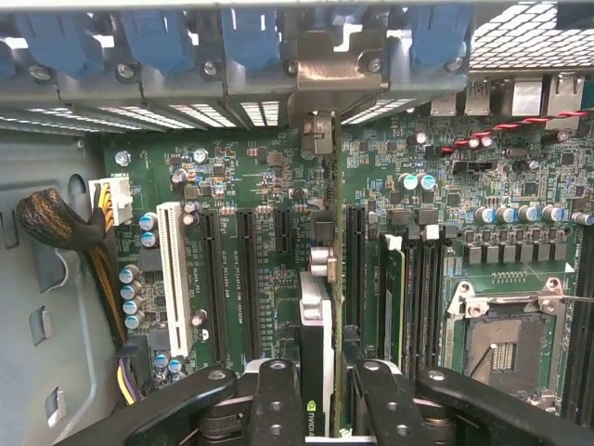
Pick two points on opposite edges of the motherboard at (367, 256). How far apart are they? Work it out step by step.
Physical size ≈ 27.6 cm
Endpoints: (117, 245), (578, 267)
Size in the image = √((578 - 117)² + (267 - 245)²) = 462 px
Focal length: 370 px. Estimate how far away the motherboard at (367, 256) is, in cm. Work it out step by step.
Distance = focal length · physical size / size in the image = 370 · 27.6 / 462 = 22.1 cm
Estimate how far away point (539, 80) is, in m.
0.17
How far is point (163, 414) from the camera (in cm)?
8.4
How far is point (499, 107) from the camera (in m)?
0.18
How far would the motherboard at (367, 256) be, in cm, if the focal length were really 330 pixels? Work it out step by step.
Distance = focal length · physical size / size in the image = 330 · 27.6 / 462 = 19.7 cm
